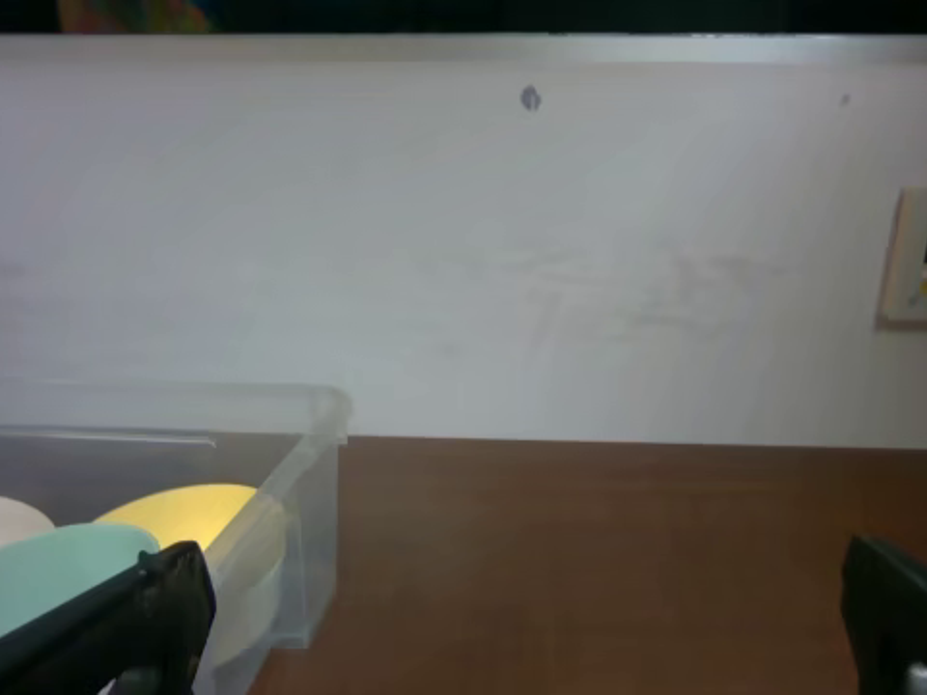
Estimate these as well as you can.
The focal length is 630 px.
**Robot, is the teal cup located at (29, 576) under 10 centimeters from your finger tips? (Y/N)**
N

